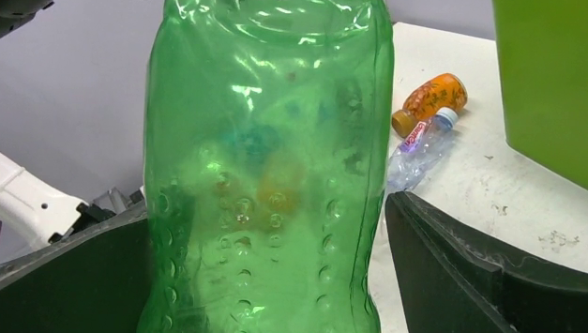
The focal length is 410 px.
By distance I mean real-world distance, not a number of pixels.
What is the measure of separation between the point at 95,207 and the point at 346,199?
0.481 meters

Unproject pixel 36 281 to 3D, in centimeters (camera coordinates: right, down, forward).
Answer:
(-4.2, 1.9, 6.7)

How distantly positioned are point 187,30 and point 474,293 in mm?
79

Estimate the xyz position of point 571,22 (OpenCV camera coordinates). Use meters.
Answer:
(0.259, -0.134, 0.368)

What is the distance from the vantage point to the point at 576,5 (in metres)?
0.353

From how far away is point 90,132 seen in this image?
0.733 m

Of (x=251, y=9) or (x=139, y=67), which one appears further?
(x=139, y=67)

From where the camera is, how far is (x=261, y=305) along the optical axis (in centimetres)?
9.2

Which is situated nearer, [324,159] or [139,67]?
[324,159]

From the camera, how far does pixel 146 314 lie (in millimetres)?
97

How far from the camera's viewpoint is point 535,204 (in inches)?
18.86

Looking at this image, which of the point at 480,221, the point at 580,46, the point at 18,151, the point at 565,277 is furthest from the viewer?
the point at 18,151

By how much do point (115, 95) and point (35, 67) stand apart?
0.429 ft

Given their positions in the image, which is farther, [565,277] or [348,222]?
[348,222]

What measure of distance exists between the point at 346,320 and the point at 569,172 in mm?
499

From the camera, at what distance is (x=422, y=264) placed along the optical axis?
0.112m

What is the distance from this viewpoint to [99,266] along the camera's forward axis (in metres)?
0.082

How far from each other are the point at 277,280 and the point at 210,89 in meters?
0.044

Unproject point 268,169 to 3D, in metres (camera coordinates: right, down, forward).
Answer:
(-0.005, 0.001, 0.089)

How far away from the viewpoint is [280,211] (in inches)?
3.57

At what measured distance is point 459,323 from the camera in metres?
0.088

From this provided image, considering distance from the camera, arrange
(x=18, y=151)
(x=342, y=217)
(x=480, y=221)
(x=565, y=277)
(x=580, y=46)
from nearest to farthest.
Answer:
1. (x=565, y=277)
2. (x=342, y=217)
3. (x=580, y=46)
4. (x=480, y=221)
5. (x=18, y=151)

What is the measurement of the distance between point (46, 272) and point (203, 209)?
3.1 centimetres
